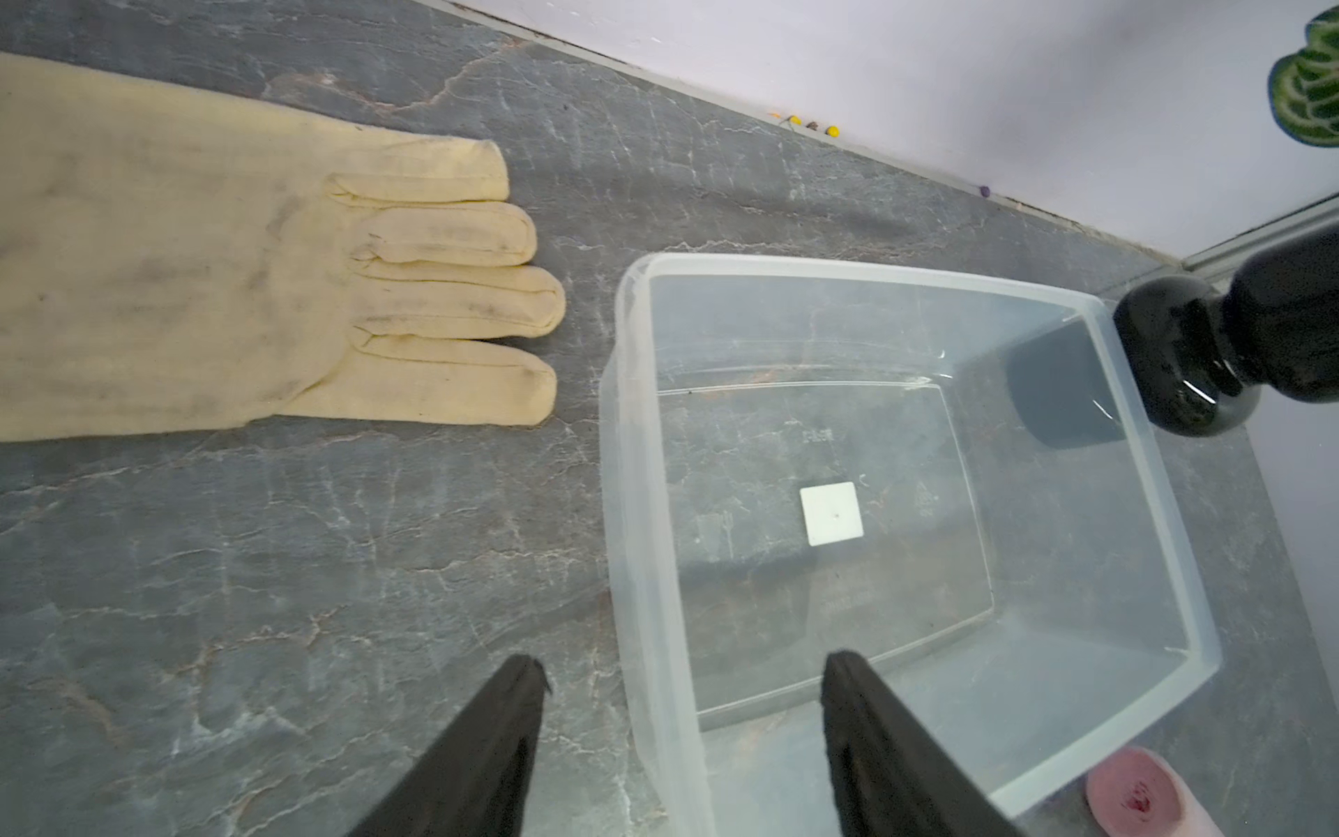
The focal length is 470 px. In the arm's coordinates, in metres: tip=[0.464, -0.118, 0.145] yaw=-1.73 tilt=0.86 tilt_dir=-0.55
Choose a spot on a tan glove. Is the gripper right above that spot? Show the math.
Tan glove: at (252, 291)
Going straight down, the gripper lands at: (558, 623)
Offset right in the picture ≈ -0.128 m
Offset up in the picture ≈ 0.118 m
Picture right, in the arm's axes = (cos(yaw), sin(yaw)) = (cos(-1.73), sin(-1.73)) = (-0.159, -0.987)
Picture up, in the arm's axes = (-sin(yaw), cos(yaw)) = (0.987, -0.159)
Move = offset right · picture right + offset up · picture up = -0.128 · (-0.159, -0.987) + 0.118 · (0.987, -0.159) = (0.137, 0.108) m
Goal = tip + move = (0.464, -0.118) + (0.137, 0.108) = (0.601, -0.010) m
Distance to move = √(0.137² + 0.108²) = 0.174 m
Lined up (within 0.02 m)? 0.174 ≥ 0.02, so no
